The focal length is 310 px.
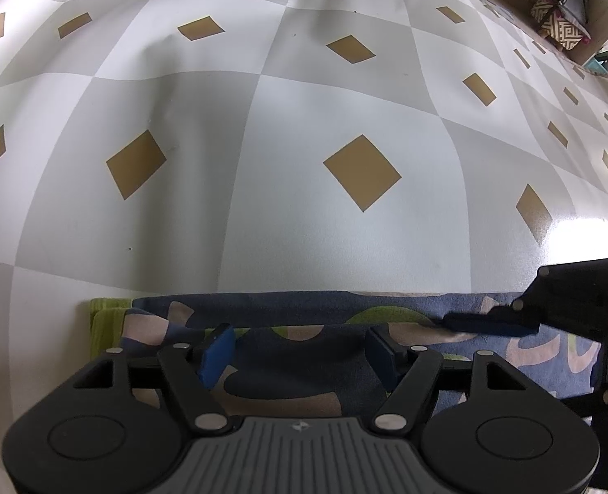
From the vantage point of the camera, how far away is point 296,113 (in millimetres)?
214

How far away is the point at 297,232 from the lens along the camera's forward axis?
0.186 m

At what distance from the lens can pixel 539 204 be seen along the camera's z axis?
0.737ft

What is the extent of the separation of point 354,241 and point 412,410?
131mm

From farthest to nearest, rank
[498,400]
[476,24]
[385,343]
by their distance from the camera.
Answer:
1. [476,24]
2. [385,343]
3. [498,400]

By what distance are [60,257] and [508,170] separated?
0.378m

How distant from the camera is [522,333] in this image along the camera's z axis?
136 mm

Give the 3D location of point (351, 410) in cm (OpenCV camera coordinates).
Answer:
(2.5, 8.4, 14.0)

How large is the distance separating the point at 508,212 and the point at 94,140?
0.349 m

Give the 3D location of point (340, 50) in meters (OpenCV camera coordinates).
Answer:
(0.041, -0.217, 0.286)

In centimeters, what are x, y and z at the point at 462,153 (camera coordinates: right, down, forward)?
(13.5, -8.0, 22.7)

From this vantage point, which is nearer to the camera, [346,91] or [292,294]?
[292,294]

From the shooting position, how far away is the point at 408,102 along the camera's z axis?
0.854 feet

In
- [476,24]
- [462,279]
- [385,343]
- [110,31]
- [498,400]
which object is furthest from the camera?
[476,24]

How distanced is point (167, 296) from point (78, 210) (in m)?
0.104

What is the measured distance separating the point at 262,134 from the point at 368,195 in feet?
0.278

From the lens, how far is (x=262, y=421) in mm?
59

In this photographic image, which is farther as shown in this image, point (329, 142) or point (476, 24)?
point (476, 24)

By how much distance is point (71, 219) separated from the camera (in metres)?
0.179

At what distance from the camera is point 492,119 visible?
0.945 feet

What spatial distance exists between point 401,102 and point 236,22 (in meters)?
0.212

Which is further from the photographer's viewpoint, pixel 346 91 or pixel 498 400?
pixel 346 91

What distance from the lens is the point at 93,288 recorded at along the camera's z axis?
172 millimetres
